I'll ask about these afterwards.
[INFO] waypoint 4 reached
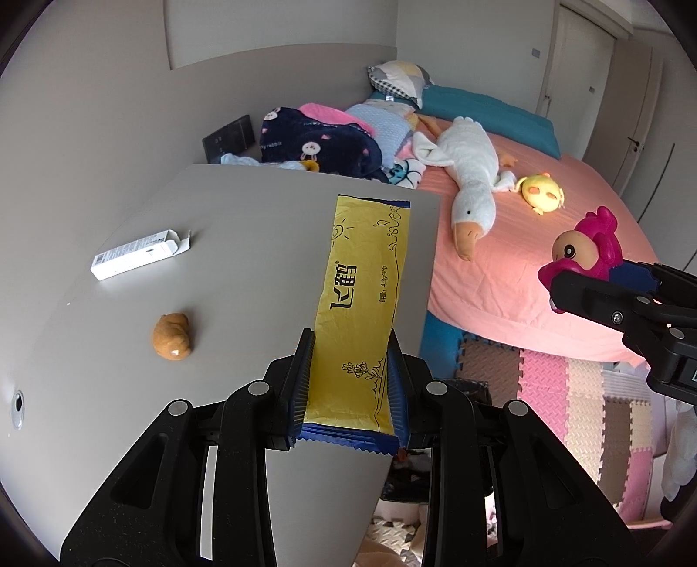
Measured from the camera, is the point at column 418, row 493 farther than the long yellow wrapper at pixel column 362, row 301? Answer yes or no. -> Yes.
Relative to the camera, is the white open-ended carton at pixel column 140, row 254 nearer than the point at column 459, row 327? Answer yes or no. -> Yes.
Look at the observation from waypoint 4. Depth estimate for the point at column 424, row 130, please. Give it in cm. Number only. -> 130.6
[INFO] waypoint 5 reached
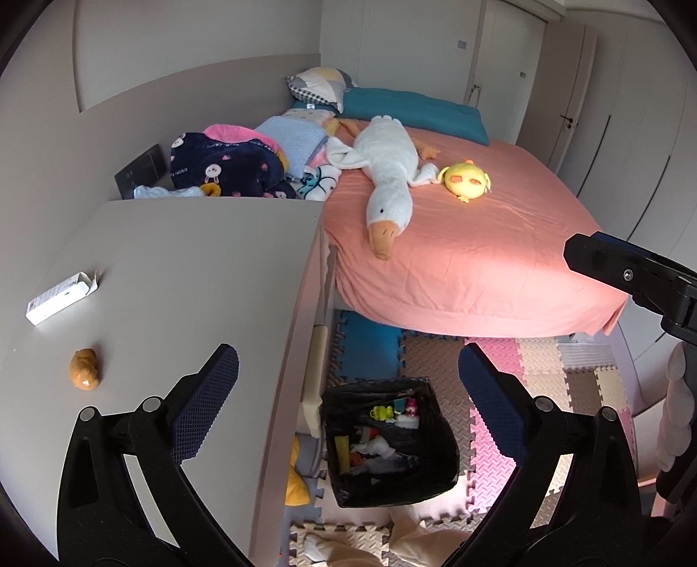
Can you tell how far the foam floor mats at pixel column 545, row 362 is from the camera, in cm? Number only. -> 99.1
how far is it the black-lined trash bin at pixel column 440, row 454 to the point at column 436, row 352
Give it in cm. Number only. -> 45.8
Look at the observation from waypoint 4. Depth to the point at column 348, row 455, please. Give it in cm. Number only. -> 16.3
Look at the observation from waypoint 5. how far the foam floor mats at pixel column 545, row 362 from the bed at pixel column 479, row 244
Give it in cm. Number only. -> 74.3
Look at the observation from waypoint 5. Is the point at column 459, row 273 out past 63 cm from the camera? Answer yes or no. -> Yes.
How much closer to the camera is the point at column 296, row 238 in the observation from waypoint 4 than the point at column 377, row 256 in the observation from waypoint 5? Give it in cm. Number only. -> 42.8
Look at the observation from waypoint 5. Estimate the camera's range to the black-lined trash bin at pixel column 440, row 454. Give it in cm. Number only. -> 64.1
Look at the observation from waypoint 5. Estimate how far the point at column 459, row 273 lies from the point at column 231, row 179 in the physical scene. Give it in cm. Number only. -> 71.0
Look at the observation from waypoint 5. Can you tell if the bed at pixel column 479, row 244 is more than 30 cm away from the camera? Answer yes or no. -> Yes.
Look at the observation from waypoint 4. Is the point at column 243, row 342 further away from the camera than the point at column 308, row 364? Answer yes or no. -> Yes.
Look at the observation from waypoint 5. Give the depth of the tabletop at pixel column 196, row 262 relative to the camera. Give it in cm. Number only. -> 28.6
